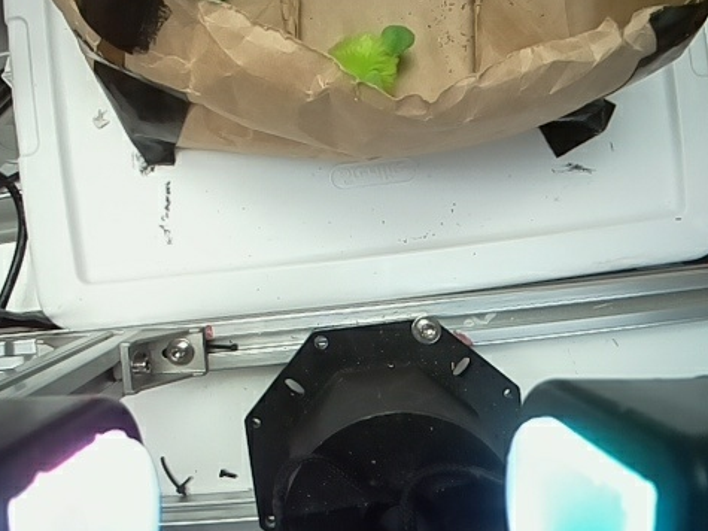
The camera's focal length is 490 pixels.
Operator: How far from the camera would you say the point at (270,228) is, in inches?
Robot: 11.1 in.
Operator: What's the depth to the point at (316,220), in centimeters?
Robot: 28.3 cm.
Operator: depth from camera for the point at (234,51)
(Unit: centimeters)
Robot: 15.5 cm.
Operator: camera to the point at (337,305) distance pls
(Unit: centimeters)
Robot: 28.4 cm.
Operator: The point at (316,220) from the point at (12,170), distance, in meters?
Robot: 0.190 m.
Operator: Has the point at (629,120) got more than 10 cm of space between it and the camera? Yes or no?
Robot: Yes.
